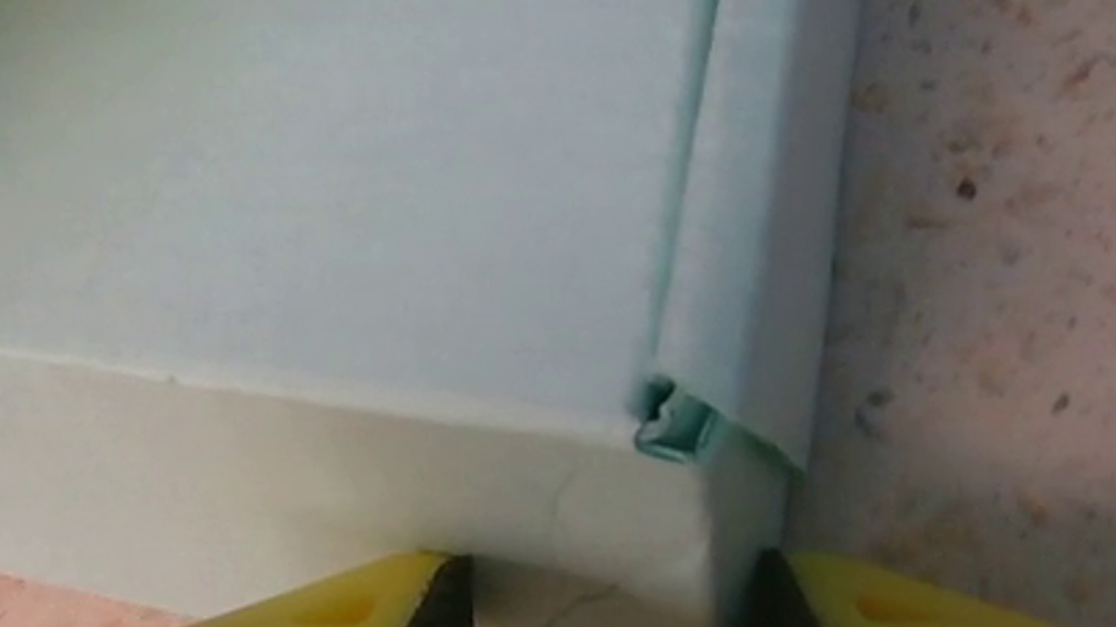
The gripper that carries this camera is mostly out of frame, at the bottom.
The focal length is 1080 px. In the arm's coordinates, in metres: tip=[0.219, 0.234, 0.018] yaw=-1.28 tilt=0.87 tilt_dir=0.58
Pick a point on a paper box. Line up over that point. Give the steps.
Paper box: pixel (355, 199)
Where the gripper would land: (611, 609)
Error right in the image ~ -0.008 m
Error up in the image ~ 0.028 m
Image right, in the arm's axes = (cos(yaw), sin(yaw)) = (cos(-1.28), sin(-1.28)) = (0.287, -0.958)
Image up, in the arm's axes = (-sin(yaw), cos(yaw)) = (0.958, 0.287)
Move = error right * image right + error up * image up = -0.008 * (0.287, -0.958) + 0.028 * (0.958, 0.287) = (0.025, 0.016) m
Target = tip + move = (0.219, 0.234) + (0.025, 0.016) = (0.244, 0.250) m
Distance to move = sqrt(0.025**2 + 0.016**2) = 0.030 m
Lined up before the move (within 0.02 m)? 0.030 >= 0.02, so no
